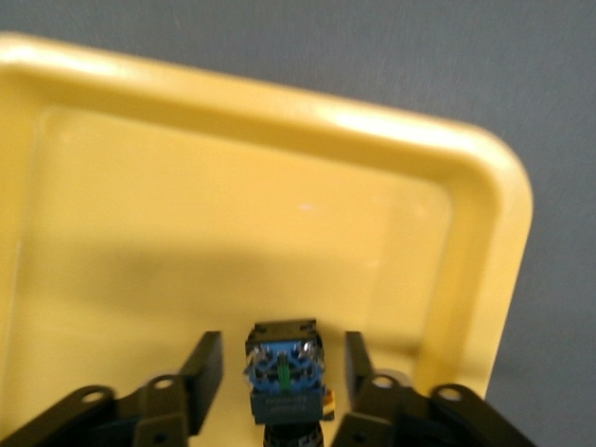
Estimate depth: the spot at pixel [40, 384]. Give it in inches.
Roughly 7.8 in.

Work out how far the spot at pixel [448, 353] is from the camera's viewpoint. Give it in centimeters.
Roughly 17.1 cm.

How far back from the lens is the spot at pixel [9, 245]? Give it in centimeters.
Roughly 18.8 cm.

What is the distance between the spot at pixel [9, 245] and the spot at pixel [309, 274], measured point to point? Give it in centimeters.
Roughly 15.6 cm.

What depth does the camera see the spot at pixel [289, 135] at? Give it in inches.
Roughly 6.8 in.

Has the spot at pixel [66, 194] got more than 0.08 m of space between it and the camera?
Yes.

